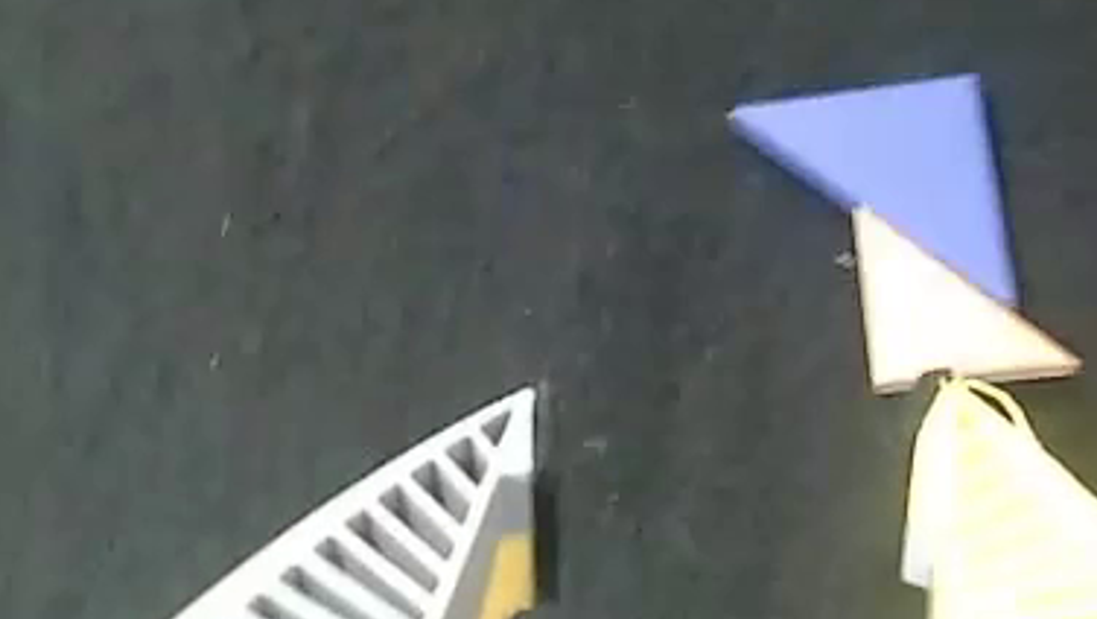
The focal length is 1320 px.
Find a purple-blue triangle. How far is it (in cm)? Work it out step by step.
Position in the image: (897, 153)
Edges: (872, 210), (952, 78)
Size in pixels = √((952 − 872)² + (210 − 78)²) = 154 px
Actual size ≈ 3.0 cm
Distance from the camera = focal length × actual size / size in pixels = 1320 × 3.0 / 154 = 25.7 cm
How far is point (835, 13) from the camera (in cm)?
27.3
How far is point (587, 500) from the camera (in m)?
0.25
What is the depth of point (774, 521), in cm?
24.0
